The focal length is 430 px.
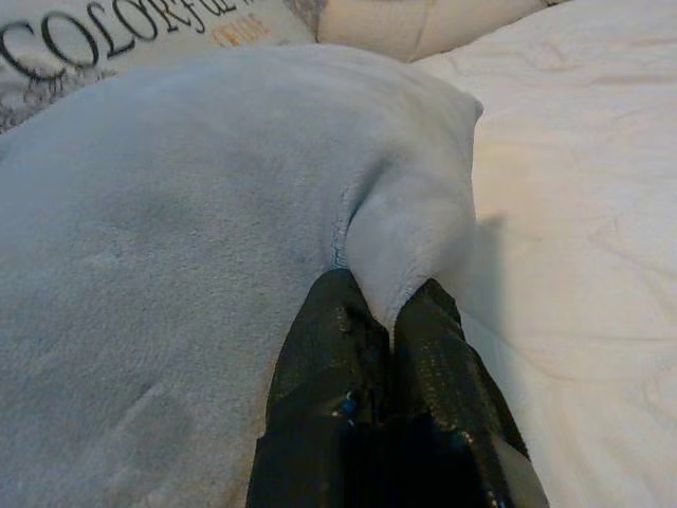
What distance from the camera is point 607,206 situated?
35.9 centimetres

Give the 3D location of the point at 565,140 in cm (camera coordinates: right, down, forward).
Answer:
(25.1, -12.4, 47.4)

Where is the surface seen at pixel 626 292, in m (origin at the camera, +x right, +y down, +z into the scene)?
(0.190, 0.026, 0.284)

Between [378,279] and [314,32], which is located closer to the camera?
[378,279]

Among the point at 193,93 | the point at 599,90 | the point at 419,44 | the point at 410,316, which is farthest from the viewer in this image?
the point at 419,44

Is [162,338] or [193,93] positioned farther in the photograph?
[193,93]

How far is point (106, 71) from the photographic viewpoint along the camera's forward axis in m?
0.452

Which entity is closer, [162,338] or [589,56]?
[162,338]

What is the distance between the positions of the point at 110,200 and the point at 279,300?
1.91 inches

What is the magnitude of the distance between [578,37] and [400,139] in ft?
2.601

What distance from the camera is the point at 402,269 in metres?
0.081

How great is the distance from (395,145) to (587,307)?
0.234 meters

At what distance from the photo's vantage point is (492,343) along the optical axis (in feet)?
0.946

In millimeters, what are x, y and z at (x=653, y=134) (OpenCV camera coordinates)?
(306, -115, 419)

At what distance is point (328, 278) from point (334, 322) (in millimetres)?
15

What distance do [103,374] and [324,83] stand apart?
115 mm

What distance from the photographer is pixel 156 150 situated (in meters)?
0.116

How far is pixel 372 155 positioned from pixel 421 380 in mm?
67

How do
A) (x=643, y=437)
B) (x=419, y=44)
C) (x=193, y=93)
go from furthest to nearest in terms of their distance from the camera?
(x=419, y=44) → (x=643, y=437) → (x=193, y=93)

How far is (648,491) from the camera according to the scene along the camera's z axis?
0.642 ft

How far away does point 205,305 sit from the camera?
0.096 metres

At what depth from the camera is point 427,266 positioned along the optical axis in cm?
8.1

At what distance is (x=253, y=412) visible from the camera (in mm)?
81
